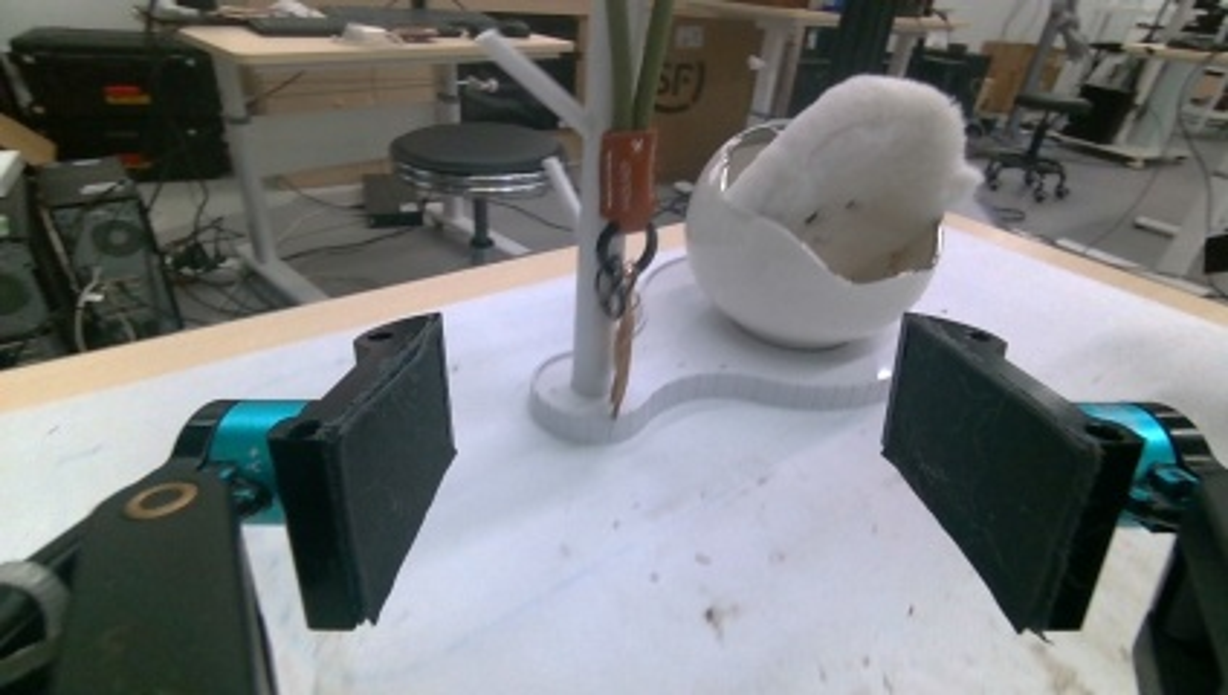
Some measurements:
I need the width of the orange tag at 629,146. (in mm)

Somewhere near 19 mm.

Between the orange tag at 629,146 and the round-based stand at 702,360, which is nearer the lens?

Closer: the orange tag

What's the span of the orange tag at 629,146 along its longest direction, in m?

I'd guess 0.036 m.

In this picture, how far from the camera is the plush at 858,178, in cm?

I'd say 30.0 cm.

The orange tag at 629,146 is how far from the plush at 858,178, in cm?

About 13.6 cm apart.

